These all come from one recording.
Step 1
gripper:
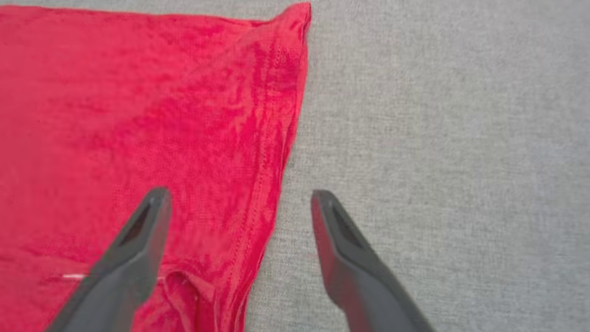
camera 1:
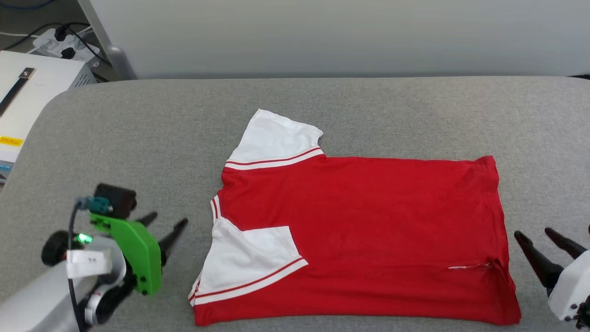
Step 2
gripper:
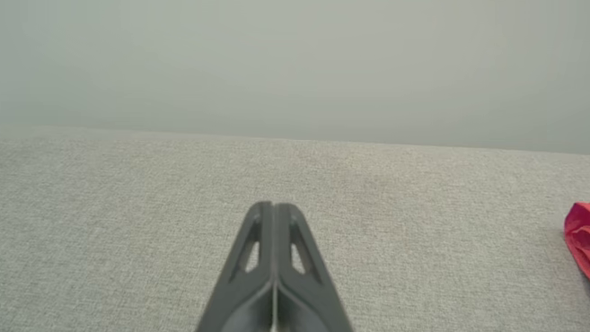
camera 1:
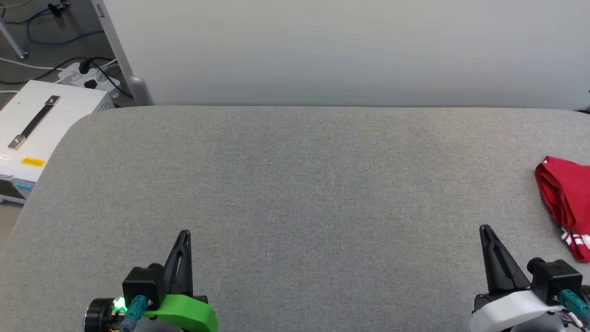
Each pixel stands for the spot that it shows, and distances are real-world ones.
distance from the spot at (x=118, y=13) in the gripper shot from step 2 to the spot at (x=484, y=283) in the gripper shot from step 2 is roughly 605 millimeters
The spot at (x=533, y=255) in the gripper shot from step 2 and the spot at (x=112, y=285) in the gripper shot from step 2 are 286 millimeters apart.
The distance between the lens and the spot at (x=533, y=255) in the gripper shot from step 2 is 318 millimeters.
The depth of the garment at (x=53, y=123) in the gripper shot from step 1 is 202 millimeters.
